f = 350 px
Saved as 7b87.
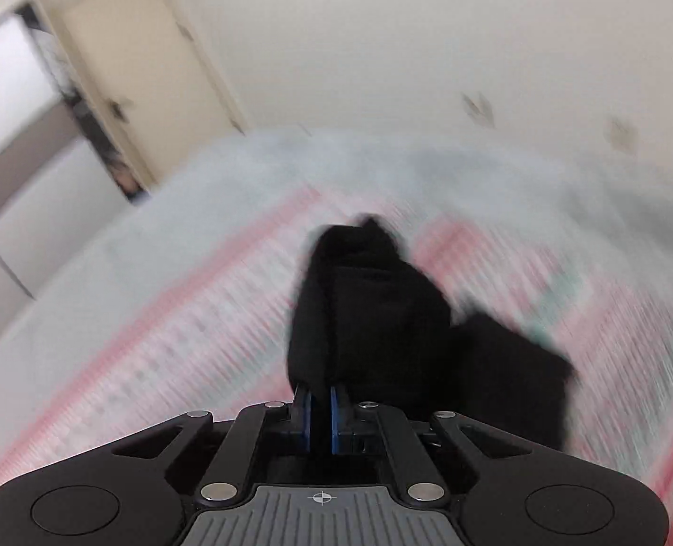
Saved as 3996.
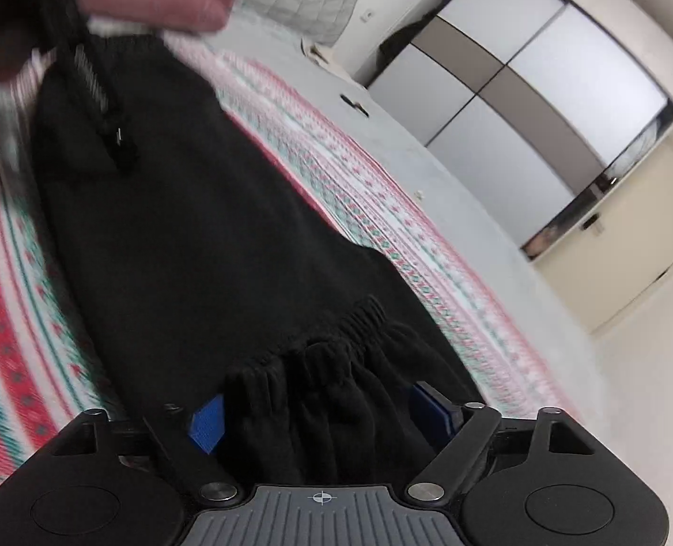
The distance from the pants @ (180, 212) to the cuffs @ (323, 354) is 0.121 m.
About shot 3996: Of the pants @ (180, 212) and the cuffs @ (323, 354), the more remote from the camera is the pants.
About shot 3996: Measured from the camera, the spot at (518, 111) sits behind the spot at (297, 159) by 1.360 m.
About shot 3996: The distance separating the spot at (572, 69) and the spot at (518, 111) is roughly 0.509 m.
